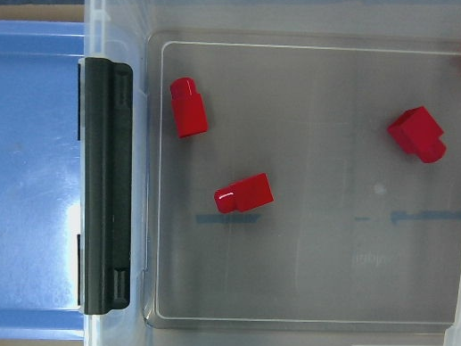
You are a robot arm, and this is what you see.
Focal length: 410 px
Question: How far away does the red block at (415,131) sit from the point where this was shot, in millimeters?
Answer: 431 mm

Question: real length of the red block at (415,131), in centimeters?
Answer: 6.2 cm

